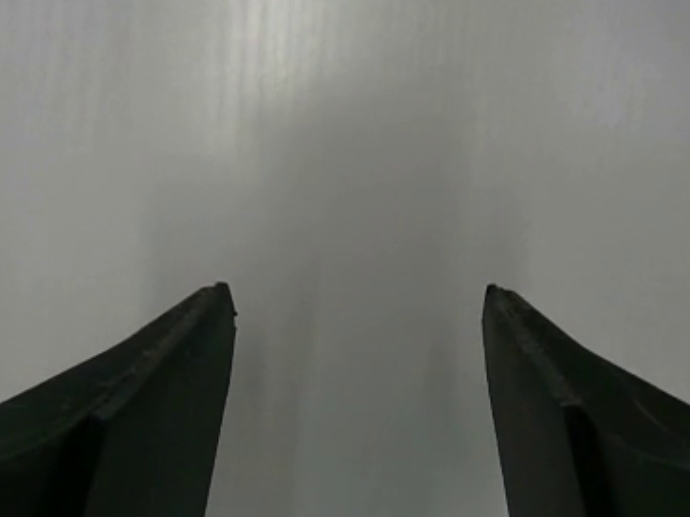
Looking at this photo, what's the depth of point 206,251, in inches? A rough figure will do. 9in
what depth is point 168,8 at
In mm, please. 211mm
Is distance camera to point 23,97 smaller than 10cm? no
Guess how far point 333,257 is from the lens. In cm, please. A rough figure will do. 23cm
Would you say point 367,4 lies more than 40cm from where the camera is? no
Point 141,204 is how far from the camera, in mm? 220mm
